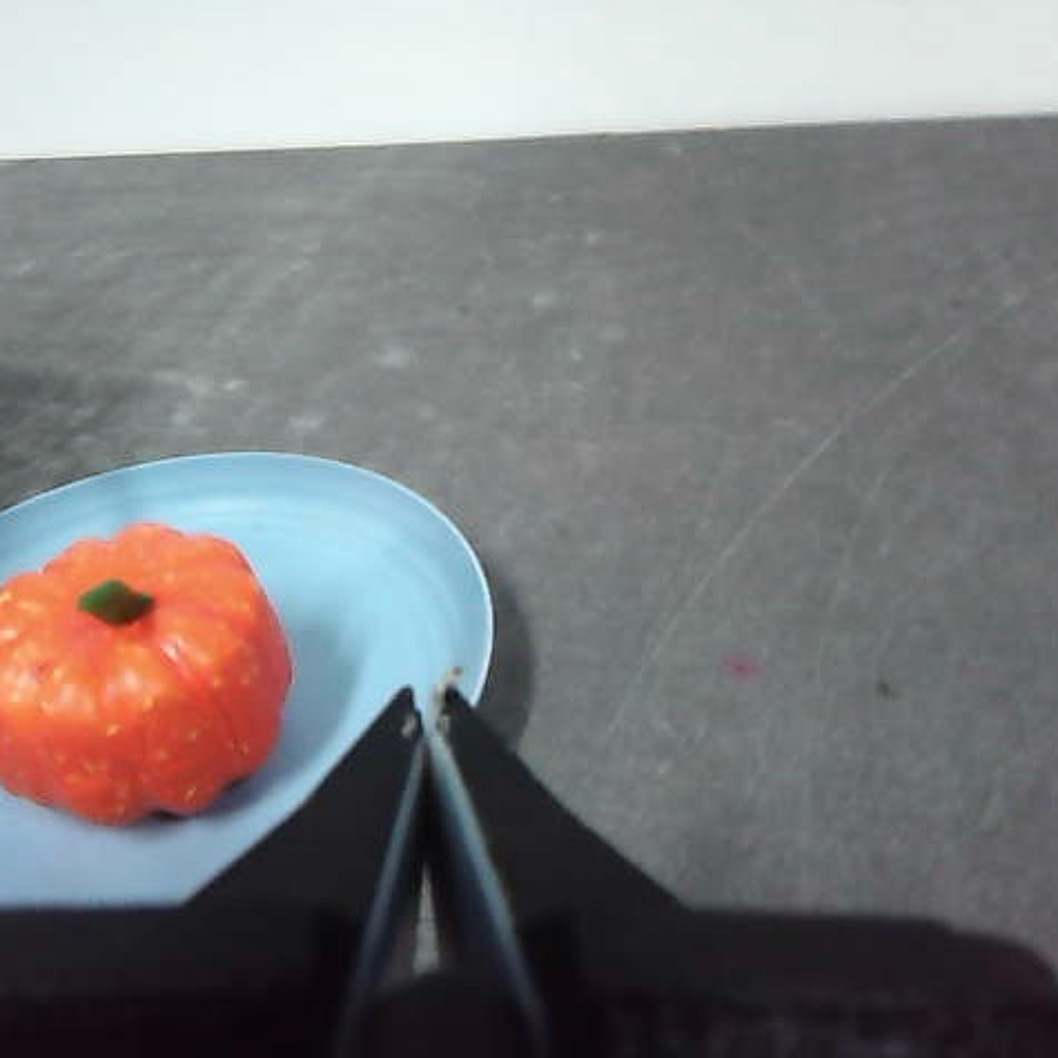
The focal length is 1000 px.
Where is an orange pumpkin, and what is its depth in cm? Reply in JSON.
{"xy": [130, 667], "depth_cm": 23.6}
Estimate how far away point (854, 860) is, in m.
0.235
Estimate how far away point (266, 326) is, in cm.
51.1
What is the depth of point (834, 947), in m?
0.056
